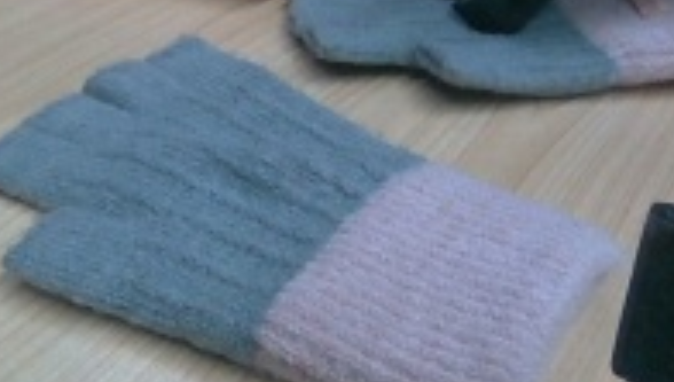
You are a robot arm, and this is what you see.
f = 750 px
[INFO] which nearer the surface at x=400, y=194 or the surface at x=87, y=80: The surface at x=400, y=194
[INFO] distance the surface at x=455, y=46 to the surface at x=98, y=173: 0.138 m
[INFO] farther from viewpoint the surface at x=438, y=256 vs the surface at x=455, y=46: The surface at x=455, y=46
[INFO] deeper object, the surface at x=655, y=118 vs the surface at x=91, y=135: The surface at x=655, y=118
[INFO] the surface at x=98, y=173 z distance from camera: 0.194 m
